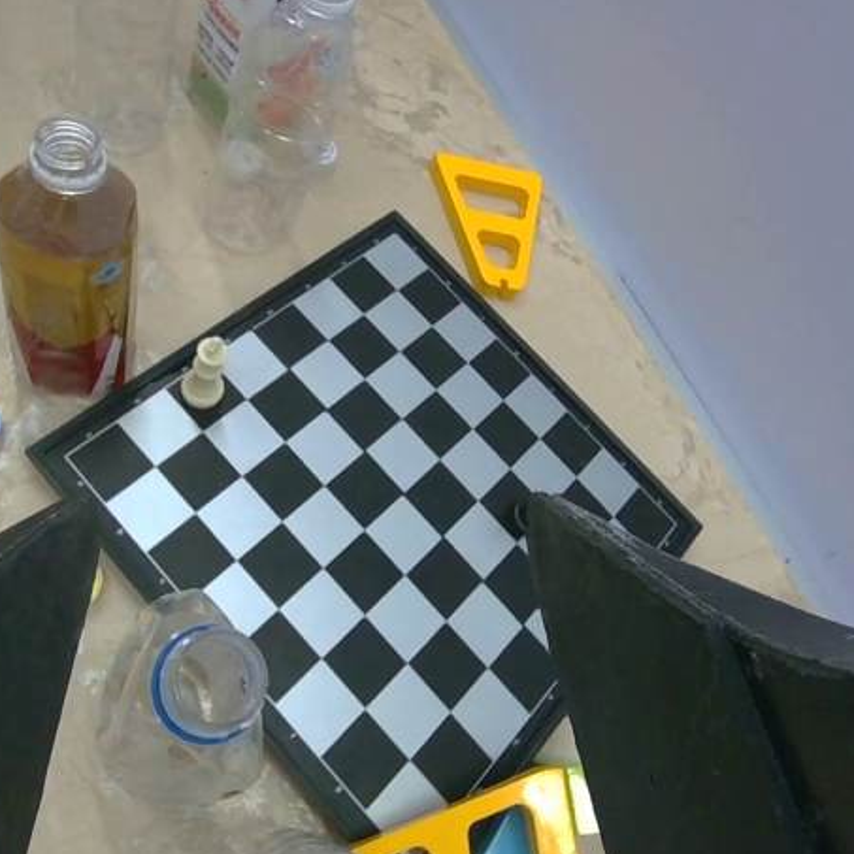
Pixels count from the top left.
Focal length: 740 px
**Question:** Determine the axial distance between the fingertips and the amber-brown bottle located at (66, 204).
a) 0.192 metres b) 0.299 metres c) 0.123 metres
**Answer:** a

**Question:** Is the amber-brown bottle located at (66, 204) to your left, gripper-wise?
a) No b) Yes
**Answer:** b

